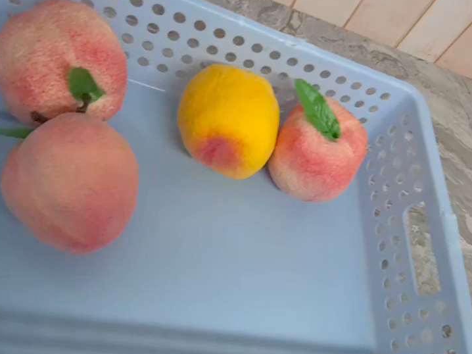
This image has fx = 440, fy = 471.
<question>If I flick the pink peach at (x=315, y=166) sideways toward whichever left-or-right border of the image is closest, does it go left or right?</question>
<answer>Right.</answer>
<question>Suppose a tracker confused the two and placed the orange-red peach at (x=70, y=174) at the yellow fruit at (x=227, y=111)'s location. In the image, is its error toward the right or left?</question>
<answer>Right.</answer>
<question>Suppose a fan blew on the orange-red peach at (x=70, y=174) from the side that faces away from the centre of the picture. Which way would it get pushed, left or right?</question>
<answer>Right.</answer>
